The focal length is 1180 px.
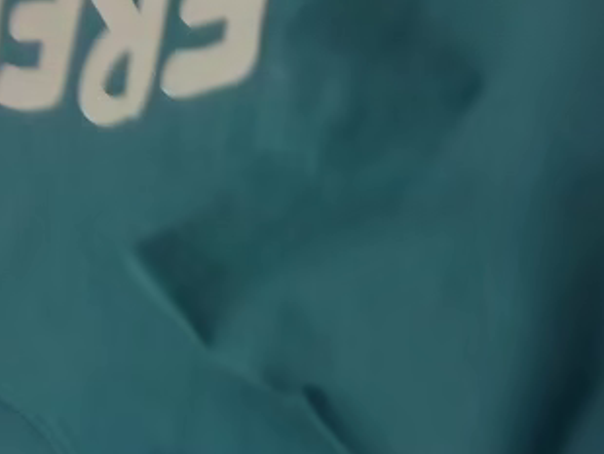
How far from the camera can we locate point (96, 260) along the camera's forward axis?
1.038 ft

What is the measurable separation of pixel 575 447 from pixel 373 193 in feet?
0.246

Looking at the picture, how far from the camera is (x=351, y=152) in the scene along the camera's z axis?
262 mm

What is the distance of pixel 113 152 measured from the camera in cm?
32.4

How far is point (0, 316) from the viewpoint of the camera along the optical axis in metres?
0.339

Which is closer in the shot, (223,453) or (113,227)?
(223,453)

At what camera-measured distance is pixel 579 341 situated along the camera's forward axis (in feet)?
0.670

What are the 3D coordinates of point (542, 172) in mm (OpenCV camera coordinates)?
(42, -9, 212)

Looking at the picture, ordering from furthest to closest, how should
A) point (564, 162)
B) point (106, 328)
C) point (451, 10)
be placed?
1. point (106, 328)
2. point (451, 10)
3. point (564, 162)

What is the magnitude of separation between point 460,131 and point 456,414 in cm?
5.7

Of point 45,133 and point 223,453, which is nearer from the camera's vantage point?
point 223,453

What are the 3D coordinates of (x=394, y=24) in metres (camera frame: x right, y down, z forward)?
(0.020, -0.044, 0.264)

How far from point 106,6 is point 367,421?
0.544 feet

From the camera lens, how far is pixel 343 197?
0.259 meters

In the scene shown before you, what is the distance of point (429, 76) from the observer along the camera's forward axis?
255mm

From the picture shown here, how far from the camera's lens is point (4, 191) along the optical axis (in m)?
0.354

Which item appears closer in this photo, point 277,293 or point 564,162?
point 564,162

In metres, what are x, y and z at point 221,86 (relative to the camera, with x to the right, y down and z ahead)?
(-0.021, -0.036, 0.302)

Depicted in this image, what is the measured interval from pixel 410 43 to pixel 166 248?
7.5 cm

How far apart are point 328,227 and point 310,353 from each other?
2.9 cm

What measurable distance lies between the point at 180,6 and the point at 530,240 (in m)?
0.146

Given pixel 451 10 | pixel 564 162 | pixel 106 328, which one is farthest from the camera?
pixel 106 328

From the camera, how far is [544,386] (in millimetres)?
205
